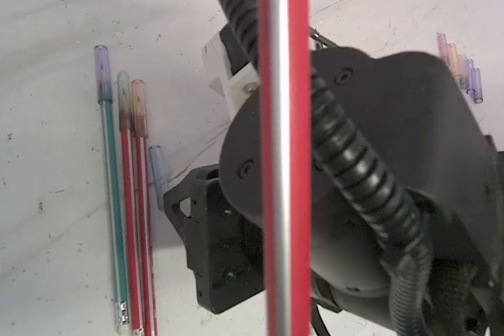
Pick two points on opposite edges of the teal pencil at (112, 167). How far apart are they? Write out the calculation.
Actual span ~ 20.3 cm
Edge pixels: (103, 46), (125, 328)
Span in the image = sqrt((125 - 103)**2 + (328 - 46)**2) = 283 px
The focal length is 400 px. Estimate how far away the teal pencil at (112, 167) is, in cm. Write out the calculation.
Depth = focal length * actual span / span in the image = 400 * 20.3 / 283 = 28.7 cm
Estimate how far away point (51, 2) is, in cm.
32.9
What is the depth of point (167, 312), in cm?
28.2
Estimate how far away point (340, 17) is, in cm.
46.4
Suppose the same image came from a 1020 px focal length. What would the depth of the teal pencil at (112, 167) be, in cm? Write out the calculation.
Depth = focal length * actual span / span in the image = 1020 * 20.3 / 283 = 73.2 cm
